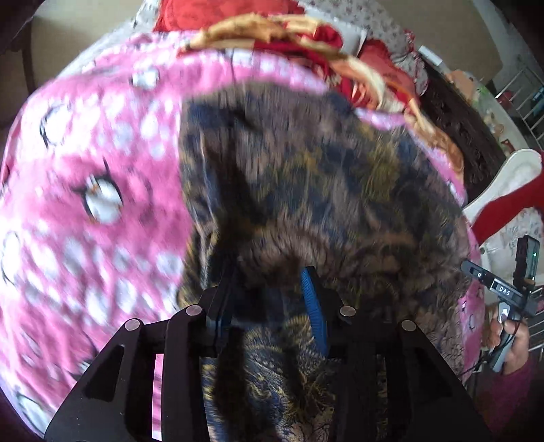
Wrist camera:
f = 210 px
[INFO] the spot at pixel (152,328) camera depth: 6.9 centimetres
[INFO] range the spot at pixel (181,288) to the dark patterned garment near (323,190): 13.2 centimetres
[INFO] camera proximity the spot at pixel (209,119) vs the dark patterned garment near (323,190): The spot at pixel (209,119)
